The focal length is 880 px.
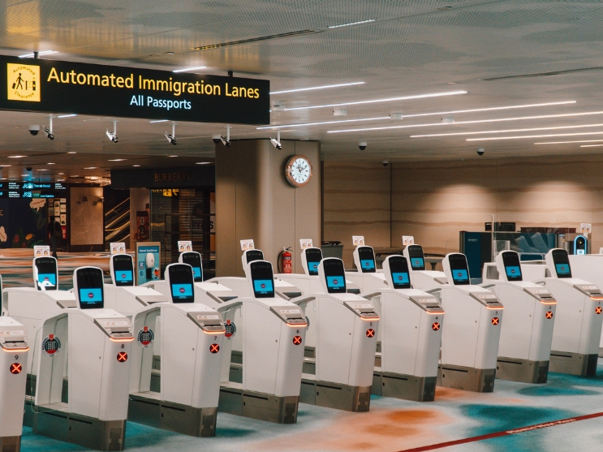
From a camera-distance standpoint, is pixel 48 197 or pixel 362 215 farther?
pixel 48 197

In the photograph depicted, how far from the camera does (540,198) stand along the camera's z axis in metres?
23.0

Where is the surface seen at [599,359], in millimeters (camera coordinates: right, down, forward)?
(3849, 1720, 11261)

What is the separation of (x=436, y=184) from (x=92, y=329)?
19.6m

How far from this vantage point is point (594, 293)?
33.0ft

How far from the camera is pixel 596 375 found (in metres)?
10.0

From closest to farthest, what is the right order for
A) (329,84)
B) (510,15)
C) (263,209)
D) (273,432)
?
(510,15), (273,432), (329,84), (263,209)

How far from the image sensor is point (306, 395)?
28.1 feet

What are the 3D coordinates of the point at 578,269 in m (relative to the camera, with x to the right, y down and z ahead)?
(3.67, 0.58, 11.57)

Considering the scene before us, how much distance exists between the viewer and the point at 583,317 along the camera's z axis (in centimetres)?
1006

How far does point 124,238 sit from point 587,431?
3331 cm

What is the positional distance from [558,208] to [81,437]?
18116 millimetres

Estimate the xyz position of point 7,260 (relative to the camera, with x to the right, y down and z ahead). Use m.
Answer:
(-11.04, 1.28, 33.03)

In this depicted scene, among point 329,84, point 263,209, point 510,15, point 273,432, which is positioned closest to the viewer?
point 510,15

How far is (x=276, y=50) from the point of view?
7.48 m

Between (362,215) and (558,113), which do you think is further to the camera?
(362,215)

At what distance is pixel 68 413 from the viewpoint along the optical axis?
698cm

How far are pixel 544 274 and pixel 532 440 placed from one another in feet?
18.6

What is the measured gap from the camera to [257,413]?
781 cm

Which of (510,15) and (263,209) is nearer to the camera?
(510,15)

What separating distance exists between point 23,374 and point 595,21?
4796 millimetres

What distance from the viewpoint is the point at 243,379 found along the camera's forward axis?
8.02m

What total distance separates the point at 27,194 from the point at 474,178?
1933 centimetres
